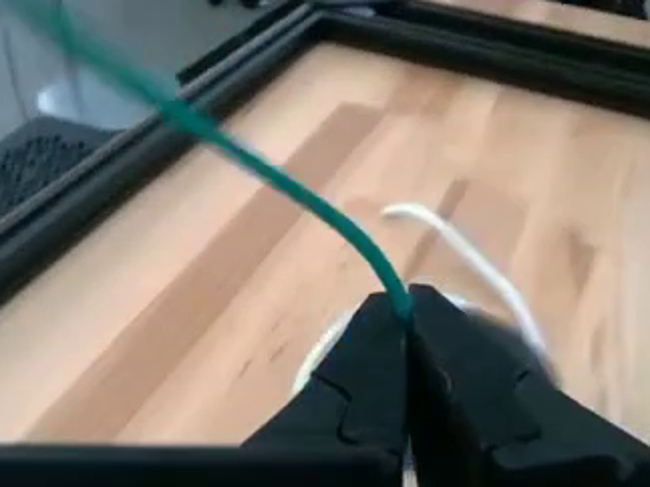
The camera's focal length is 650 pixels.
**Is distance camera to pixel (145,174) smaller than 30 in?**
Yes

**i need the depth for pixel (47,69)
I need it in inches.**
78.7 in

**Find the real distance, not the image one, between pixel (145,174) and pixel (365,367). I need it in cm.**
28.0 cm

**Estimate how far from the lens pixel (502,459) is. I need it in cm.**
5.8 cm

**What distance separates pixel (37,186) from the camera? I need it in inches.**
24.6 in

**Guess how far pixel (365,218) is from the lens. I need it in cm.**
32.3 cm

